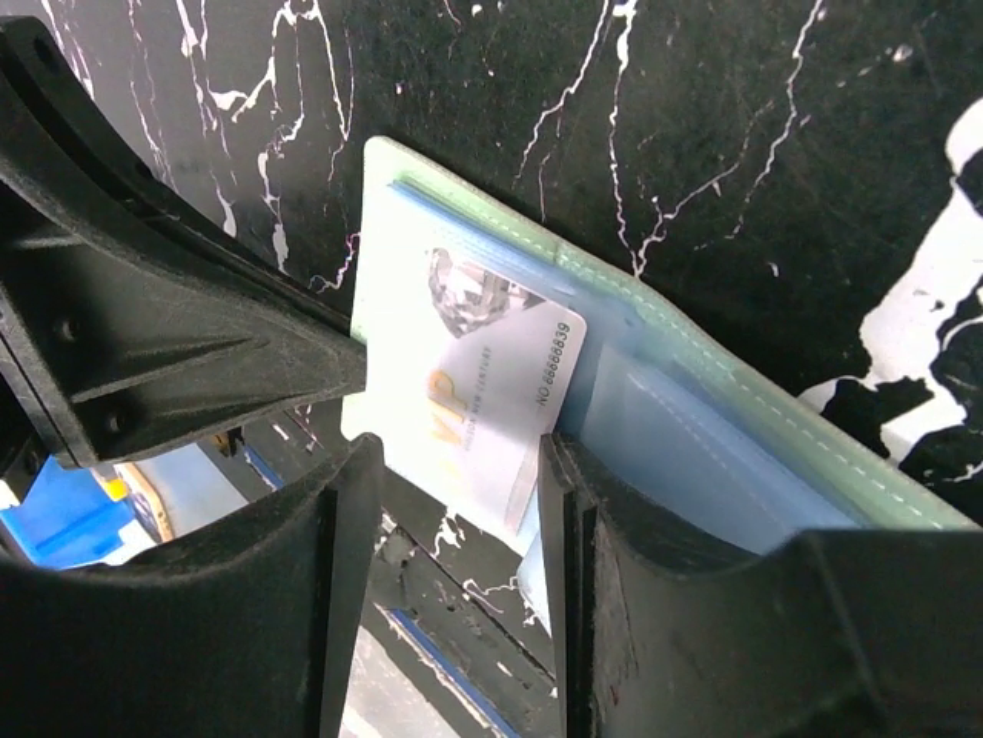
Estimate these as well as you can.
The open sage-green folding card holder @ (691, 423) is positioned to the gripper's right.
